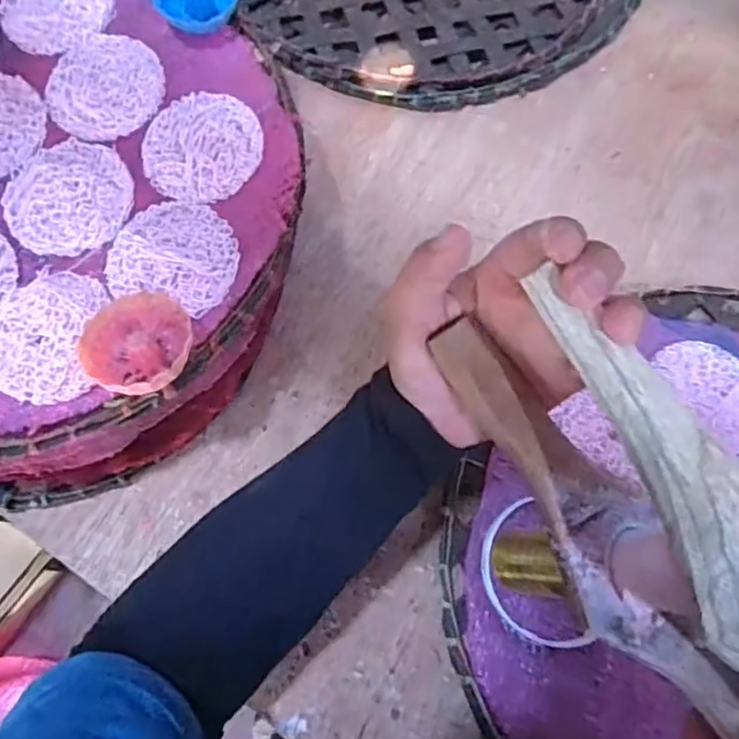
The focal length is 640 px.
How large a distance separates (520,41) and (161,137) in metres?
0.331

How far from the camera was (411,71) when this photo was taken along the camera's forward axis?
1.751 ft

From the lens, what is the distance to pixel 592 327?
240mm

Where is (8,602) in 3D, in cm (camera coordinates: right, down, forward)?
(-60.7, 38.4, 107.2)

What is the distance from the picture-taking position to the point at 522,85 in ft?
1.768

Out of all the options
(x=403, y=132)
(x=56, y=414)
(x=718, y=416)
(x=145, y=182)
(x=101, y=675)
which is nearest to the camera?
(x=101, y=675)

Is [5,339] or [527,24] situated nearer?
[5,339]

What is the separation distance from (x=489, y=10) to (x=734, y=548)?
50.0 cm

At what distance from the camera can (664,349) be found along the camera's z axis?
0.469 m

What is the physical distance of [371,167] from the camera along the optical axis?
0.519 meters

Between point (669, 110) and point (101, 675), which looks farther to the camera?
point (669, 110)

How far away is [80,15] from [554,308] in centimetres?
39.6

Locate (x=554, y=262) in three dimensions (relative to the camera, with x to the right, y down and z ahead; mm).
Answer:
(69, -42, 240)

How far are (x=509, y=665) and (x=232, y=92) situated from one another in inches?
16.06

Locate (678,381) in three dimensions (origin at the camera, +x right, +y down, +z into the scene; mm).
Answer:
(213, 5, 457)

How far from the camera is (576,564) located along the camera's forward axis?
0.951 ft

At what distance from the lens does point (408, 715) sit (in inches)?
16.08

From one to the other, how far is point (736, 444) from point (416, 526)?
22.4 cm

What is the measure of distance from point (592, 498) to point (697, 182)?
0.347 m

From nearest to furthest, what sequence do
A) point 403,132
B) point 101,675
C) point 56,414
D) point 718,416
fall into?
1. point 101,675
2. point 56,414
3. point 718,416
4. point 403,132

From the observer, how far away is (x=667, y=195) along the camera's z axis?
515 millimetres

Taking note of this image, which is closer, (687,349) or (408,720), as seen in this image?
(408,720)

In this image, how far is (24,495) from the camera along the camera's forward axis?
0.417m
